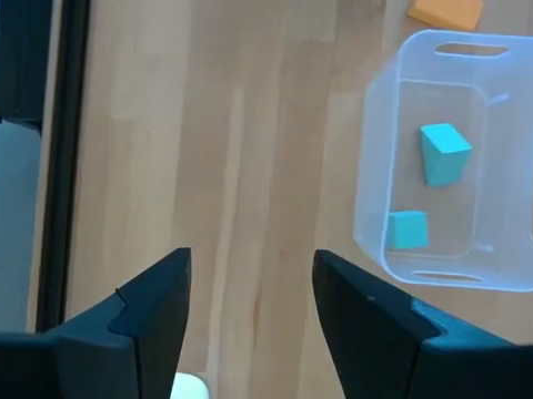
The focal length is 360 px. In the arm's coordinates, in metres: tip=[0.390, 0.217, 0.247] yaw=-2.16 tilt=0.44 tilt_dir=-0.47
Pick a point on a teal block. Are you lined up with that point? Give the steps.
Teal block: pixel (445, 147)
Spot straight below the gripper: (245, 245)
Error right in the image: about 0.183 m
Error up in the image: about 0.089 m
Image right, in the arm's axes = (cos(yaw), sin(yaw)) = (cos(-2.16), sin(-2.16)) = (-0.556, -0.831)
Image up, in the arm's axes = (-sin(yaw), cos(yaw)) = (0.831, -0.556)
Move = error right * image right + error up * image up = 0.183 * (-0.556, -0.831) + 0.089 * (0.831, -0.556) = (-0.028, -0.202) m
Target = tip + move = (0.390, 0.217) + (-0.028, -0.202) = (0.362, 0.015) m
Distance to move = sqrt((-0.028)^2 + (-0.202)^2) = 0.204 m
Lined up (within 0.02 m)? 0.204 >= 0.02, so no
